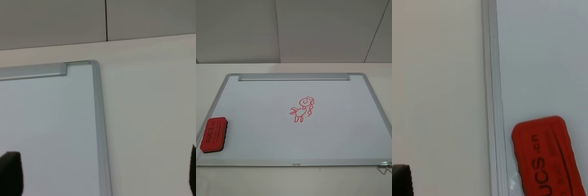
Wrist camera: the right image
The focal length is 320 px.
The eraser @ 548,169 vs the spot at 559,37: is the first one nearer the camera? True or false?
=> True.
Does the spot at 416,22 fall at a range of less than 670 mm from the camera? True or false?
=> True.
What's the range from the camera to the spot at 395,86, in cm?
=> 36.0
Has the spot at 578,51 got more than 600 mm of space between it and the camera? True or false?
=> False.
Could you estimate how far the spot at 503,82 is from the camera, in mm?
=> 360
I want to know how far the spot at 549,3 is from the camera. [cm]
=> 38.4
